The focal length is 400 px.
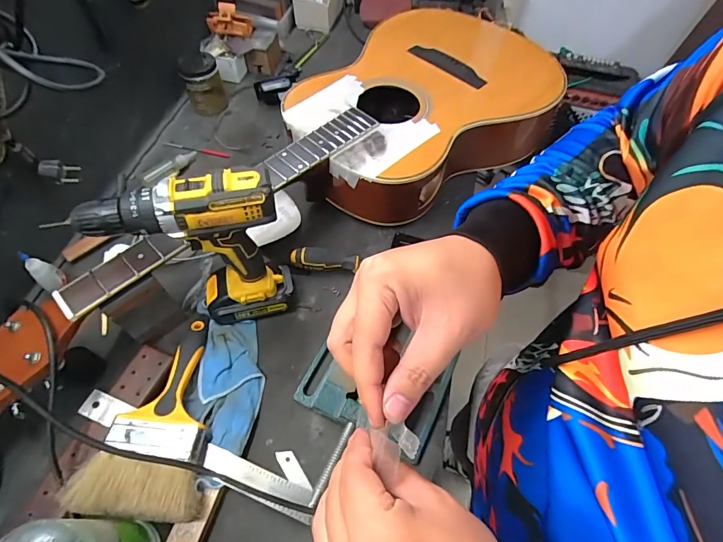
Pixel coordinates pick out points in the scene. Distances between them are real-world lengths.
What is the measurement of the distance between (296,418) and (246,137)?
1.714 feet

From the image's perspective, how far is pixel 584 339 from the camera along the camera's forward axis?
263 millimetres

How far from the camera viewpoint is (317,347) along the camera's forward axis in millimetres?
537

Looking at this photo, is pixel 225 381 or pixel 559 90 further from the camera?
pixel 559 90

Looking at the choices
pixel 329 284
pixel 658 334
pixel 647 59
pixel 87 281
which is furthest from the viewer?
pixel 647 59

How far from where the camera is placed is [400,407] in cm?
22.1

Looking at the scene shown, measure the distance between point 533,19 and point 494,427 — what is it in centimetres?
120.2

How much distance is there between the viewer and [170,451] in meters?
0.423

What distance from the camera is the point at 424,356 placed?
22.2cm

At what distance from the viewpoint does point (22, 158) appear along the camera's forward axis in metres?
0.484

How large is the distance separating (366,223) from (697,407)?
0.499m

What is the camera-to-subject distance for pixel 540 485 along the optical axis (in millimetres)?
261

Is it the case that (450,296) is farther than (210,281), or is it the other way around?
(210,281)

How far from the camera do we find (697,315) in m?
0.182

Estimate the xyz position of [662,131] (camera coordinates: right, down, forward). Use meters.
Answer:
(0.206, -0.096, 0.275)

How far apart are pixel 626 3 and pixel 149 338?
4.274 ft

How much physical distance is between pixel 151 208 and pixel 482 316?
1.101ft

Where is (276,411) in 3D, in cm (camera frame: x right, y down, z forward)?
(-10.4, 17.1, 48.9)

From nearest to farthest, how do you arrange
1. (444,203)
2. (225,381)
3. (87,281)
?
(87,281) → (225,381) → (444,203)

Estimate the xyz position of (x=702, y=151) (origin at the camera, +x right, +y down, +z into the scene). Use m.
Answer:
(0.176, -0.061, 0.207)

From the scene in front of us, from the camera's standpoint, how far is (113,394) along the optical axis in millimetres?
476

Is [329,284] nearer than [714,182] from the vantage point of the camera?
No

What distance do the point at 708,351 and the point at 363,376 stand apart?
16.0 centimetres
